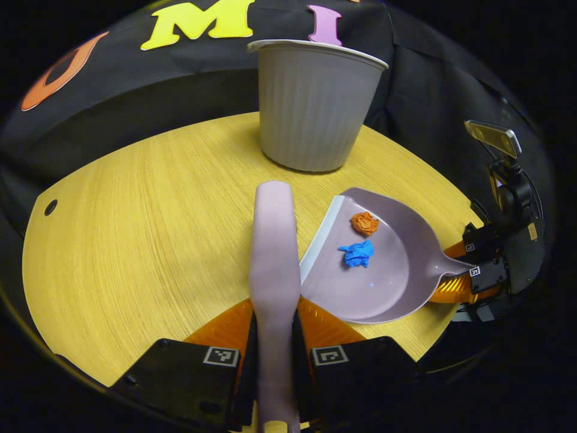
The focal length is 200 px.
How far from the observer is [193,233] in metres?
0.20

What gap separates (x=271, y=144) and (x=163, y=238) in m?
0.22

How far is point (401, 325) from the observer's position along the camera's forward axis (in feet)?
0.52

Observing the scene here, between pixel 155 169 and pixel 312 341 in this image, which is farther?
pixel 155 169

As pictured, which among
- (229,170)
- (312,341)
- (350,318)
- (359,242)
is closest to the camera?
(312,341)

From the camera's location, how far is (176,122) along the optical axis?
38.6cm

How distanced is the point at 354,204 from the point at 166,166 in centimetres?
31.8

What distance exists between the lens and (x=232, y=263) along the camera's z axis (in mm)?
189

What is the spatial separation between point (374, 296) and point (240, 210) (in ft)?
0.65

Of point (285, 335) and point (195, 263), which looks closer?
point (285, 335)

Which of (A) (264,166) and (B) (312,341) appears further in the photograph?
(A) (264,166)

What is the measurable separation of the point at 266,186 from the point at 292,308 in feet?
0.35

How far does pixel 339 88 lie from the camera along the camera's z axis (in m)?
0.16

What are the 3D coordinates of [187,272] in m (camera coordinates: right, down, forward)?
(-0.104, 0.067, 0.173)

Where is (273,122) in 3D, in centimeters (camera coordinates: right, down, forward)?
(-2.0, -15.4, 24.6)

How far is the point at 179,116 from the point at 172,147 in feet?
0.49

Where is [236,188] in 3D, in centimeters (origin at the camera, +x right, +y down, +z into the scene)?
(-7.2, -4.5, 25.9)

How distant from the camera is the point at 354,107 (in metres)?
0.19

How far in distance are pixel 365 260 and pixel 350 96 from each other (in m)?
0.22

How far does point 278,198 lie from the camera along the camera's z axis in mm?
150

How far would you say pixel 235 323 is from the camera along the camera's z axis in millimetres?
97

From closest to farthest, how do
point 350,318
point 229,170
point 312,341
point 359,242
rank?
point 312,341 → point 350,318 → point 359,242 → point 229,170

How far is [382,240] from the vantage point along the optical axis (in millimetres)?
230
